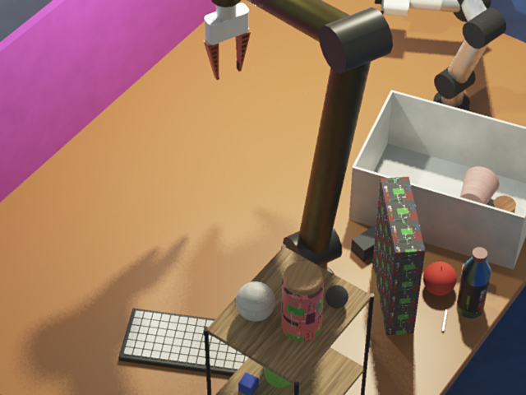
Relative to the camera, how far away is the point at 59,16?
117.06 inches

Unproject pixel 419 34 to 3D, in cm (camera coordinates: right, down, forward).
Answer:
(39.9, -41.6, 348.6)

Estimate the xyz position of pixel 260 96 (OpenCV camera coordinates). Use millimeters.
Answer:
(-5, -245, 3331)

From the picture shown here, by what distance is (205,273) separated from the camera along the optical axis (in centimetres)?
296.0

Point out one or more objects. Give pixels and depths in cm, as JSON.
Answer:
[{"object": "box", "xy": [398, 255], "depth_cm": 265.6}, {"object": "bottle", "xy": [473, 285], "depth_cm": 279.6}]

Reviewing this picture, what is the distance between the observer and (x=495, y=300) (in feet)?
9.545

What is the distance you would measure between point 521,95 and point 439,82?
0.248 metres

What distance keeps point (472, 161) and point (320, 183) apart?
2.258 feet

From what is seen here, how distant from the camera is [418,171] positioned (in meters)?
3.159

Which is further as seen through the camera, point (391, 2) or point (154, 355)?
point (391, 2)

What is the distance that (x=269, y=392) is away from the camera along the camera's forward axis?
2484mm

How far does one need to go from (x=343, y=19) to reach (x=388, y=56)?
1182 mm

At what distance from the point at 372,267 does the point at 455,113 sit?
0.401 metres

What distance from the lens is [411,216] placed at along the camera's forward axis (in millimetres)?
2712

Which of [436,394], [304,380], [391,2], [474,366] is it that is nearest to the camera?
[304,380]

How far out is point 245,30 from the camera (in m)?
2.774

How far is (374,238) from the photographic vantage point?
2.975 m

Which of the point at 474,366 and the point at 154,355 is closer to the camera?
the point at 154,355
